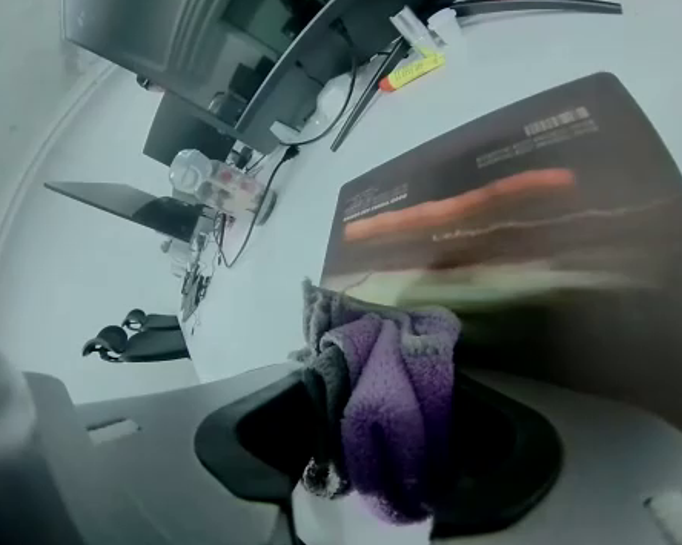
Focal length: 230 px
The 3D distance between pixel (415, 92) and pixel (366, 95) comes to 76 mm.
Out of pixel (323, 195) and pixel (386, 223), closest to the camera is pixel (386, 223).
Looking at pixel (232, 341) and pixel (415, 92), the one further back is pixel (232, 341).
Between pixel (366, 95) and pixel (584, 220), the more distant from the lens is pixel (366, 95).
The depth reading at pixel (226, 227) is 747 mm.
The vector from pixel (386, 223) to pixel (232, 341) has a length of 343 mm.
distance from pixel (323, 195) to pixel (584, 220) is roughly 245 mm
